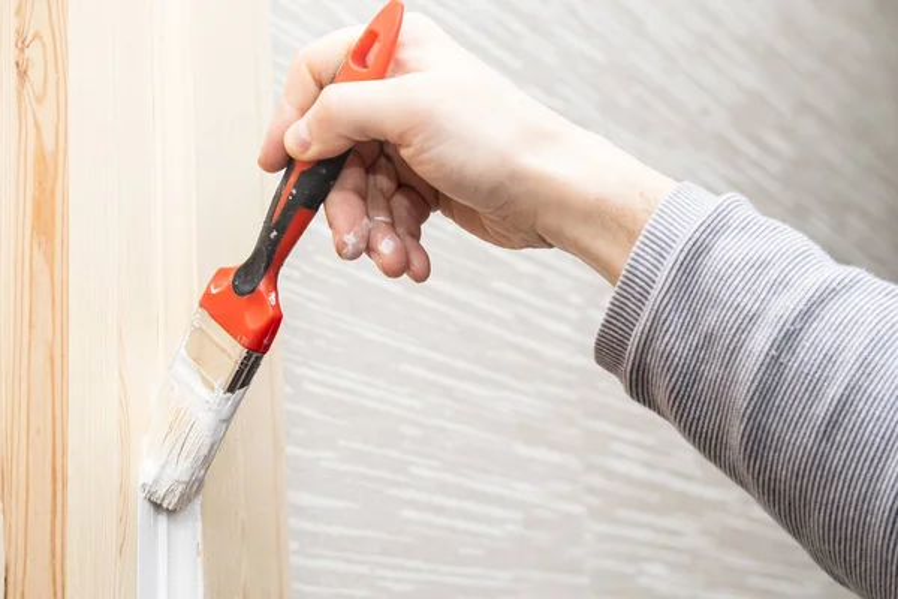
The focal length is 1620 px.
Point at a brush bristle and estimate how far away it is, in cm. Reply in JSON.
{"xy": [193, 412], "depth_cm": 71.7}
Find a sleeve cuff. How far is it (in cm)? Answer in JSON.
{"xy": [648, 271], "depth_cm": 63.7}
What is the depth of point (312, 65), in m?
0.72
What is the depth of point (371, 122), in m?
0.67
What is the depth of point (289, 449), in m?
0.80
